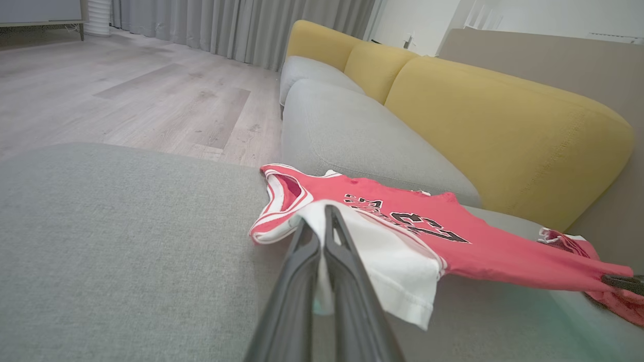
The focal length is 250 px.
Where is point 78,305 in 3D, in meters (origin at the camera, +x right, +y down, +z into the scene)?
(-0.173, 0.088, 0.165)

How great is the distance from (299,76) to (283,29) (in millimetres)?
2054

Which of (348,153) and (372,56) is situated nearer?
(348,153)

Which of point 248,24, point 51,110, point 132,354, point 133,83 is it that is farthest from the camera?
point 248,24

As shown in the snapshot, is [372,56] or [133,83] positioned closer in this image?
[133,83]

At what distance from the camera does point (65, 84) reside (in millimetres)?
1295

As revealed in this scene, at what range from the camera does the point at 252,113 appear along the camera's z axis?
1759 millimetres

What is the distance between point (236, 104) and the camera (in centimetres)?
181.1

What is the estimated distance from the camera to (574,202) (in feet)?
2.361

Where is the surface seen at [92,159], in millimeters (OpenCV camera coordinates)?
(-303, -28, 320)

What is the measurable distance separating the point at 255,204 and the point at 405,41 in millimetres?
2437

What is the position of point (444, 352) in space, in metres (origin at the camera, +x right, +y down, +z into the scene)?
(0.111, 0.154, 0.215)

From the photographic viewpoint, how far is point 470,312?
263mm

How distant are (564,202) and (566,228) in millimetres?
151

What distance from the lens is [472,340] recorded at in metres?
0.233

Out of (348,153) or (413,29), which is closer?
(348,153)

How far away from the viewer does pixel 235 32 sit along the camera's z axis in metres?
3.186

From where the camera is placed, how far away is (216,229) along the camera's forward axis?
26.3cm

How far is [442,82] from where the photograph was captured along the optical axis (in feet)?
3.795

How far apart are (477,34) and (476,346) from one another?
1.741m

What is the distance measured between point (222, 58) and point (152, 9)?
3.035 ft

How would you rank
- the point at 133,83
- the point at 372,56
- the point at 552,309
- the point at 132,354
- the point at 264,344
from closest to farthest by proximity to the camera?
the point at 264,344
the point at 132,354
the point at 552,309
the point at 133,83
the point at 372,56

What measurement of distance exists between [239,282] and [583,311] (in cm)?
46.5
